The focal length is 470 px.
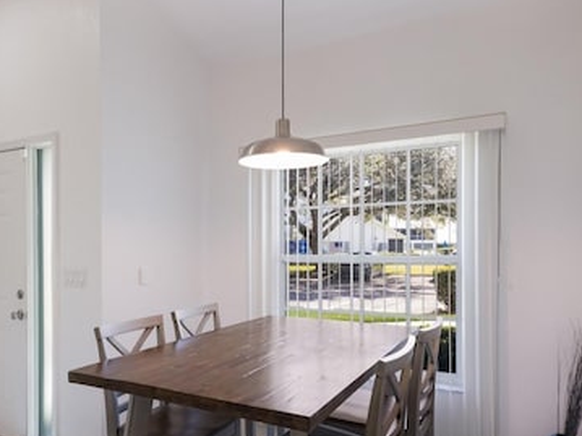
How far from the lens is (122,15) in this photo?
3048 millimetres

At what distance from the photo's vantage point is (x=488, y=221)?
2.92 m

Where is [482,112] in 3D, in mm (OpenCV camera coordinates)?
(1136, -624, 3007)

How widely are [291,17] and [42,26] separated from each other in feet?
5.43

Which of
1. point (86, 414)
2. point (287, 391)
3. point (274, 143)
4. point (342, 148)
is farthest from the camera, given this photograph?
point (342, 148)

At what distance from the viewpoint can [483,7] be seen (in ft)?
10.0

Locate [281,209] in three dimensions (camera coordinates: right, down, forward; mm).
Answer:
(-89, -55, 3707)

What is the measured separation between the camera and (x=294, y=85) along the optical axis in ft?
11.8

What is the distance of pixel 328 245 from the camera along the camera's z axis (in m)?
3.53

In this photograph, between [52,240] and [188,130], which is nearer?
[52,240]

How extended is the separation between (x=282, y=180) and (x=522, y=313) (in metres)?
1.86

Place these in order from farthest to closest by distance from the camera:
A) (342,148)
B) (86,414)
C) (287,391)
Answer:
(342,148) → (86,414) → (287,391)

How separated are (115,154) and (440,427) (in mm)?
2692

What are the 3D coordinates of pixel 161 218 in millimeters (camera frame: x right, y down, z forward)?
(-947, 5, 3355)

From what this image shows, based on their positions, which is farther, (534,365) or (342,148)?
(342,148)

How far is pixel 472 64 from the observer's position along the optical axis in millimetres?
3063

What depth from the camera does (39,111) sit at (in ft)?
10.0

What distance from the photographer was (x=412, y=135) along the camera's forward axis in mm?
3130

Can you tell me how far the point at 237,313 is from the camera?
368 centimetres

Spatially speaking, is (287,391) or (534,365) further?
(534,365)

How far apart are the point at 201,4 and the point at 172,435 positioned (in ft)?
9.15

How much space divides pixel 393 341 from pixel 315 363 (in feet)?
1.98

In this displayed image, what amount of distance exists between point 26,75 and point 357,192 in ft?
7.92
